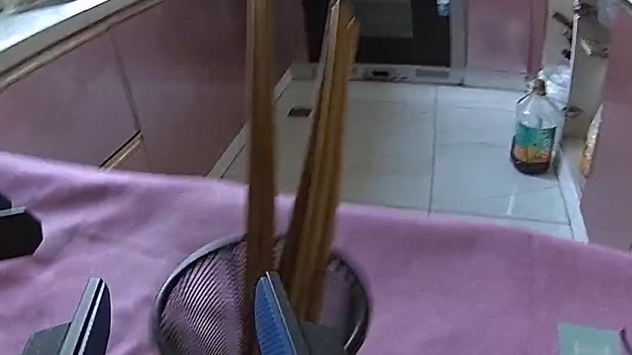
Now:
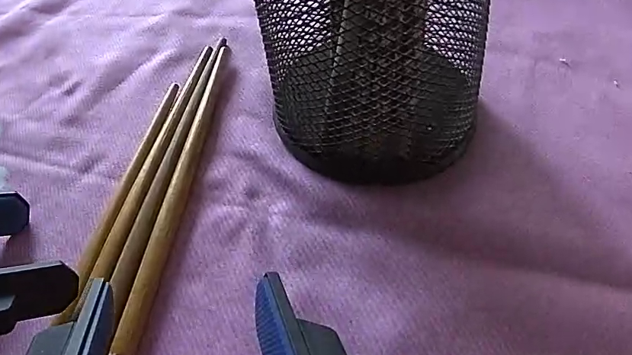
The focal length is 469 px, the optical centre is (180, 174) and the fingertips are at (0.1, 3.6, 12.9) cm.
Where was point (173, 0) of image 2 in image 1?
[140, 283]
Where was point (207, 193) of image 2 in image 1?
out of view
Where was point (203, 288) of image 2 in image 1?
out of view
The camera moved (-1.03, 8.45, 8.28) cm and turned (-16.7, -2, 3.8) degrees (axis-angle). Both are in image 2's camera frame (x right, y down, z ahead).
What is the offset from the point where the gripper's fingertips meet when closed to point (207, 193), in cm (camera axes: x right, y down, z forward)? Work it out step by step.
Match in image 1: out of view, so can't triangulate
Depth ≈ 16.5 cm
Right of the camera = (x - centre x) · depth / focal length = (207 - 180) · 16.5 / 469 = 0.9 cm
Down from the camera = (y - centre y) · depth / focal length = (193 - 174) · 16.5 / 469 = 0.7 cm
From the fingertips = (right, down, depth) - fingertips = (0.9, 0.7, 16.5) - (0.1, 3.6, 12.9) = (0.8, -2.9, 3.6) cm
Would closing now pinch that exact spot? no
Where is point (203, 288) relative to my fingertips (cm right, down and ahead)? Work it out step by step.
Match in image 1: out of view, so can't triangulate
Depth ≈ 14.1 cm
Right of the camera = (x - centre x) · depth / focal length = (203 - 180) · 14.1 / 469 = 0.7 cm
Down from the camera = (y - centre y) · depth / focal length = (288 - 174) · 14.1 / 469 = 3.4 cm
From the fingertips = (right, down, depth) - fingertips = (0.7, 3.4, 14.1) - (0.1, 3.6, 12.9) = (0.6, -0.2, 1.2) cm
Would closing now pinch that exact spot? maybe
